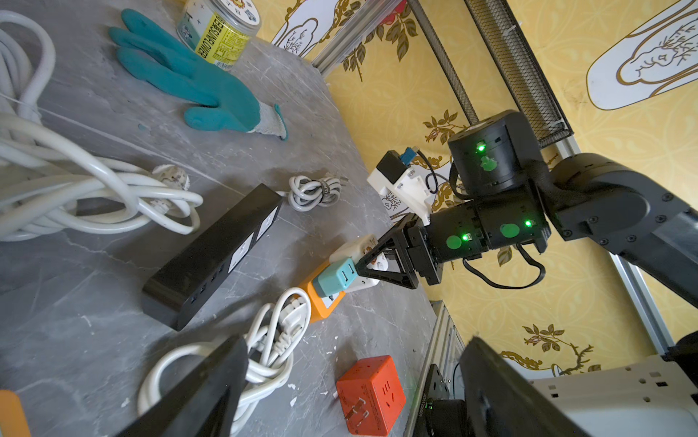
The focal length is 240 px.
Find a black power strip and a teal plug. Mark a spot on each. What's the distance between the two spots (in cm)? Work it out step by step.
Black power strip: at (177, 290), depth: about 18.1 cm
Teal plug: at (338, 276), depth: about 29.2 cm
Offset in the image plane: about 11.5 cm
Depth offset = 29.2 - 18.1 = 11.1 cm
Straight-line distance = sqrt(offset in the image plane^2 + depth offset^2) = sqrt(11.5^2 + 11.1^2) = 16.0 cm
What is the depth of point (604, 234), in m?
0.181
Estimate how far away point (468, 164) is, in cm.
20.5
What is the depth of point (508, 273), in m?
0.623
